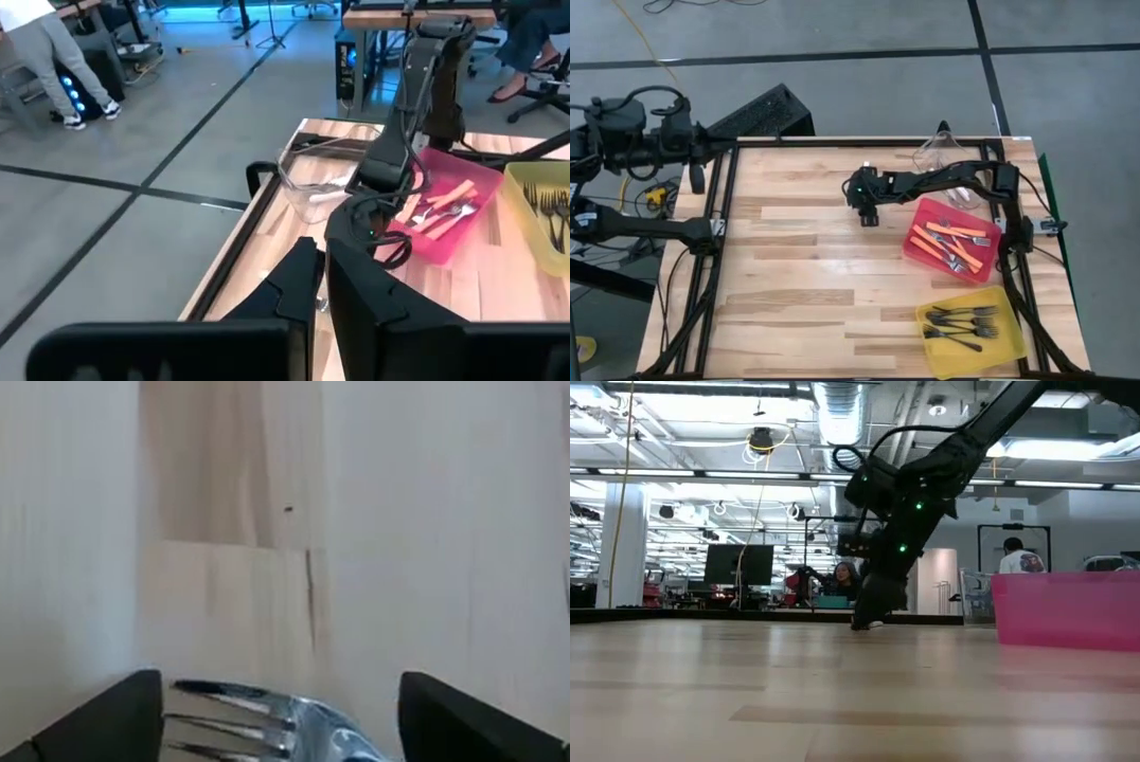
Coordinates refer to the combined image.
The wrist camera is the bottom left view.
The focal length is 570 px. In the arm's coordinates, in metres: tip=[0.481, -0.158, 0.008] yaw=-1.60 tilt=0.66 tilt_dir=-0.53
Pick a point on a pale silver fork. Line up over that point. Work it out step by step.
Pale silver fork: at (276, 759)
Where the gripper would land: (273, 697)
Gap right in the picture: about 0.000 m
Gap up in the picture: about -0.012 m
Picture right, in the arm's axes = (cos(yaw), sin(yaw)) = (cos(-1.60), sin(-1.60)) = (-0.029, -1.000)
Picture up, in the arm's axes = (-sin(yaw), cos(yaw)) = (1.000, -0.029)
Move = gap right * picture right + gap up * picture up = 0.000 * (-0.029, -1.000) + (-0.012) * (1.000, -0.029) = (-0.012, 0.000) m
New position = tip + move = (0.481, -0.158) + (-0.012, 0.000) = (0.469, -0.158) m
Distance to move = sqrt((-0.012)^2 + 0.000^2) = 0.012 m
Lined up before the move (within 0.02 m)? 0.012 < 0.02, so yes
